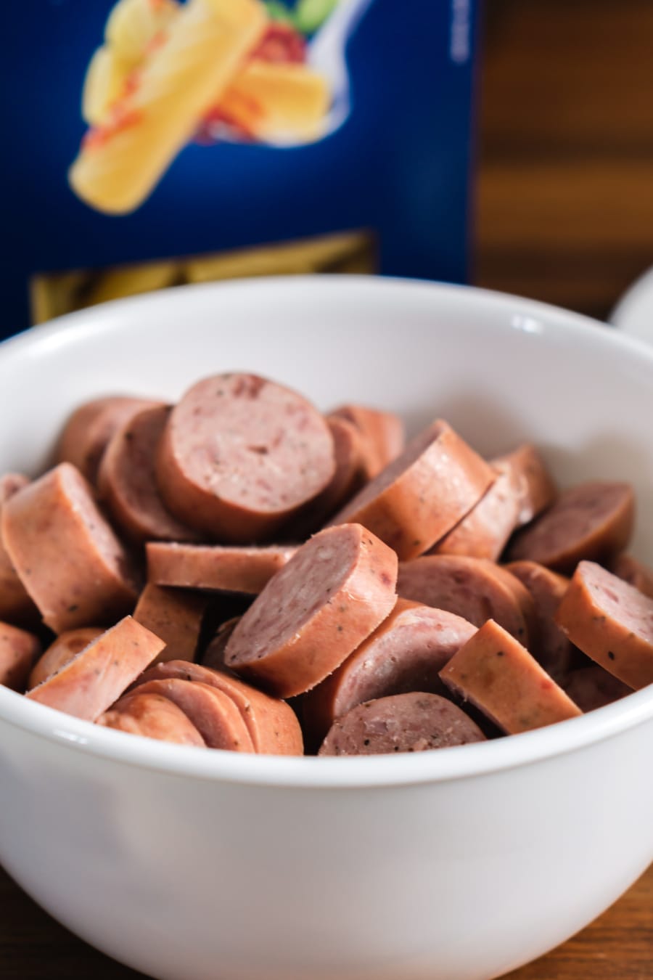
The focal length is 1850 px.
The straight-line distance between the spot at pixel column 557, row 750 and the cut sausage piece at column 243, row 456 is 93 mm.
The straight-line distance between the spot at pixel column 391, row 83 and the spot at pixel column 282, row 491 is 130 mm.
In camera coordinates, the cut sausage piece at column 243, row 456 has a depth of 303 mm.
Of the spot at pixel column 282, row 491 and the spot at pixel column 557, row 750, the camera is farther from the spot at pixel column 282, row 491.
Comparing how far the spot at pixel column 95, row 588 and the spot at pixel column 391, row 83 are from the camera, the nearer is the spot at pixel column 95, row 588.
